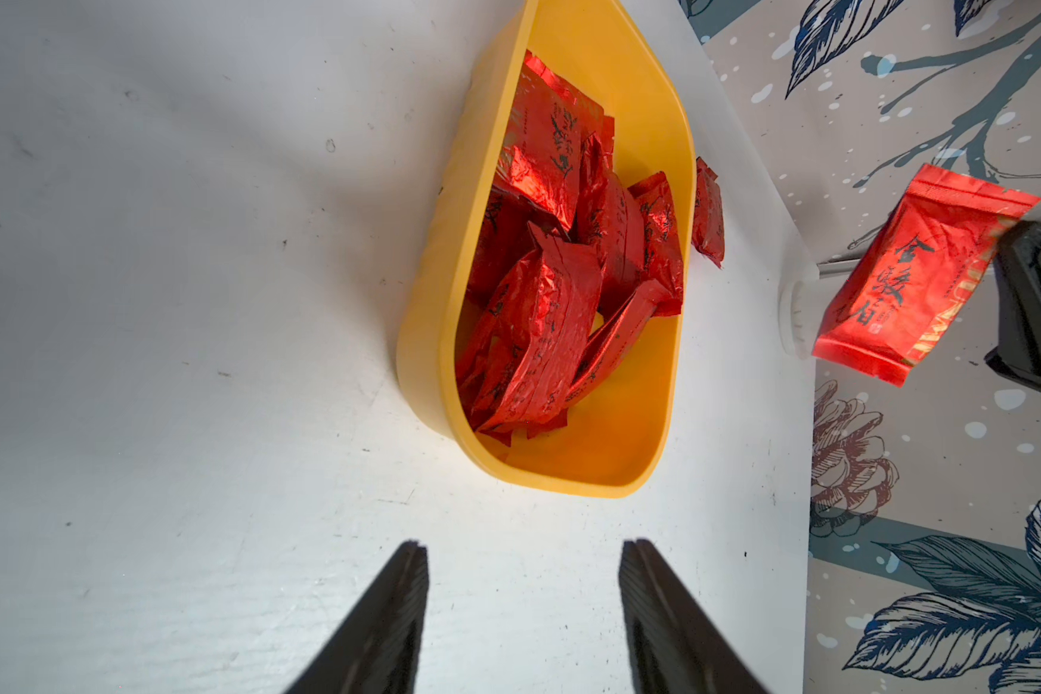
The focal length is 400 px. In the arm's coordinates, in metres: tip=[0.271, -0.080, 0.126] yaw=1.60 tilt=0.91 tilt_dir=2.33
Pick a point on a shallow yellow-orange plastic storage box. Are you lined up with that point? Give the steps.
Shallow yellow-orange plastic storage box: at (623, 427)
Going straight down, the gripper lands at: (348, 469)
Gap right in the picture ≈ 0.155 m
Gap up in the picture ≈ 0.005 m
Picture right, in the arm's axes = (cos(yaw), sin(yaw)) = (cos(1.60), sin(1.60)) = (-0.029, 1.000)
Picture up, in the arm's axes = (-sin(yaw), cos(yaw)) = (-1.000, -0.029)
Move = gap right × picture right + gap up × picture up = 0.155 × (-0.029, 1.000) + 0.005 × (-1.000, -0.029) = (-0.009, 0.155) m
Goal = tip + move = (0.271, -0.080) + (-0.009, 0.155) = (0.262, 0.075) m
Distance to move = √((-0.009)² + 0.155²) = 0.155 m
Lined up (within 0.02 m)? 0.155 ≥ 0.02, so no
